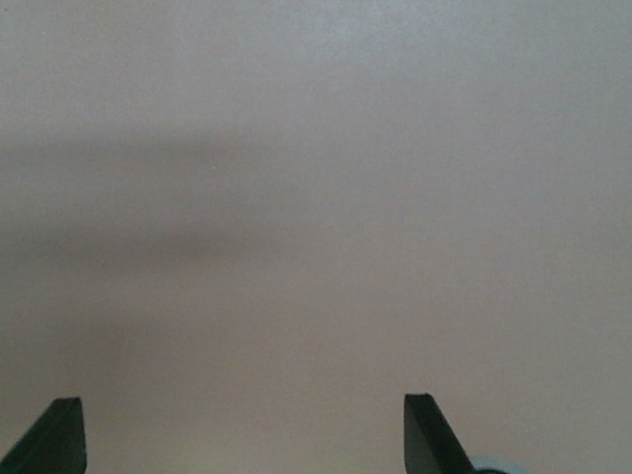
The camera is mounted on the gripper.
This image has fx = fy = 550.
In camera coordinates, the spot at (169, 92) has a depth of 53.8 cm.
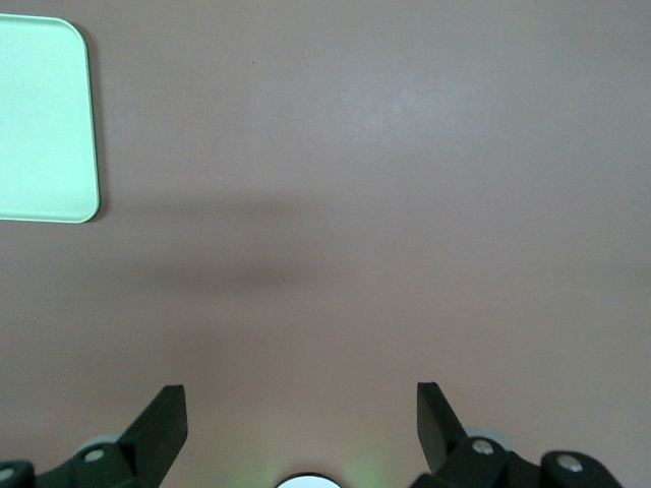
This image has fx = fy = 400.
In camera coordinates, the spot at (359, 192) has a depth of 56.5 cm.
